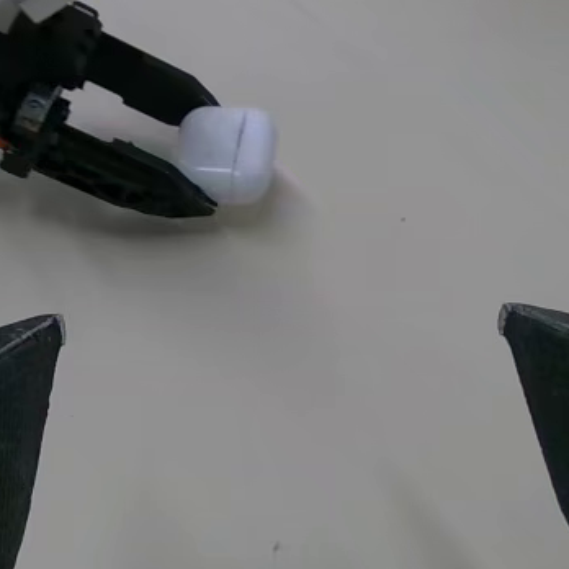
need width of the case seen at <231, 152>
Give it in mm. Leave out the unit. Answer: 44
